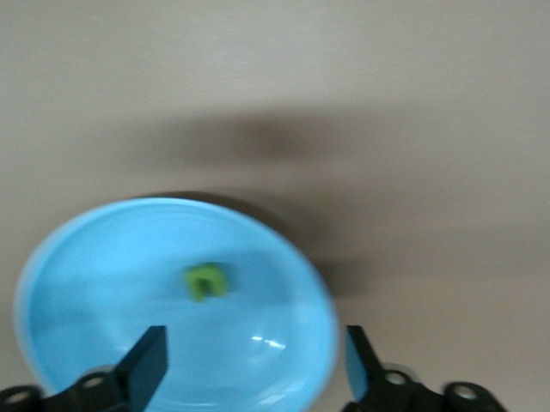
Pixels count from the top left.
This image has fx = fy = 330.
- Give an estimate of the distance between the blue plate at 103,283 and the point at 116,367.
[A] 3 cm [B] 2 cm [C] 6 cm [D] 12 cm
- D
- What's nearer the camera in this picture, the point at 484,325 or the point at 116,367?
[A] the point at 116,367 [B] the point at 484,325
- A
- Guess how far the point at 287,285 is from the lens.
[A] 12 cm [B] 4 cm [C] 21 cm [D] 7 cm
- C
